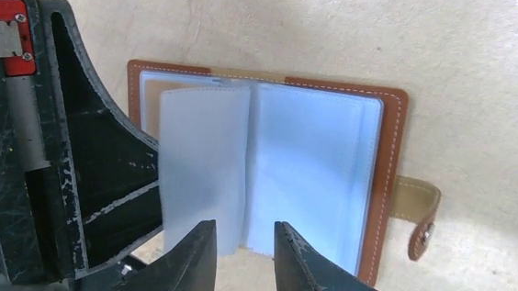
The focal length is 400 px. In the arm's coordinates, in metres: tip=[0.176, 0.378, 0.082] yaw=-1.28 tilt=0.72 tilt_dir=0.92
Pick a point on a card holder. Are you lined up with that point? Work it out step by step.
Card holder: at (405, 197)
Spot straight below the gripper: (302, 187)
Error right in the image ~ 0.049 m
Error up in the image ~ 0.000 m
Image right, in the arm's axes = (cos(yaw), sin(yaw)) = (cos(-1.28), sin(-1.28)) = (0.287, -0.958)
Image up, in the arm's axes = (-sin(yaw), cos(yaw)) = (0.958, 0.287)
Move = error right * image right + error up * image up = 0.049 * (0.287, -0.958) + 0.000 * (0.958, 0.287) = (0.014, -0.047) m
Target = tip + move = (0.176, 0.378) + (0.014, -0.047) = (0.190, 0.331) m
Length of the move = sqrt(0.014**2 + (-0.047)**2) = 0.049 m
Lined up (within 0.02 m)? 0.049 >= 0.02, so no
